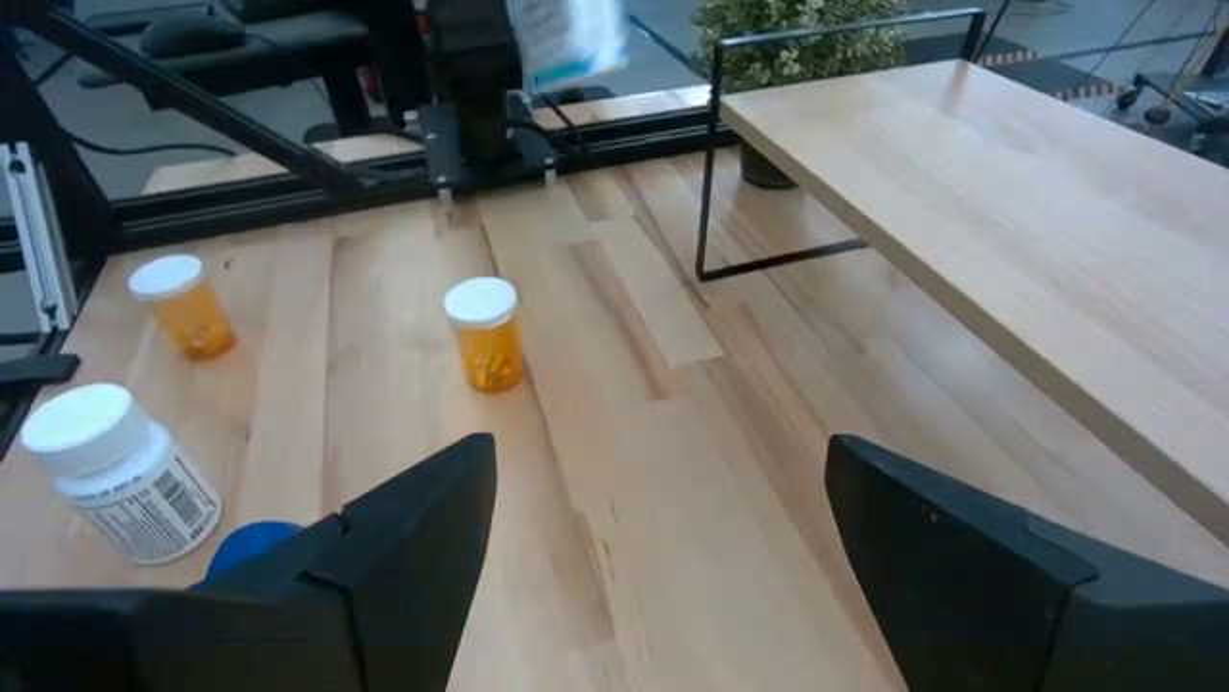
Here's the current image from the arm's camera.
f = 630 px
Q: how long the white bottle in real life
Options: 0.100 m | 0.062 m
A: 0.100 m
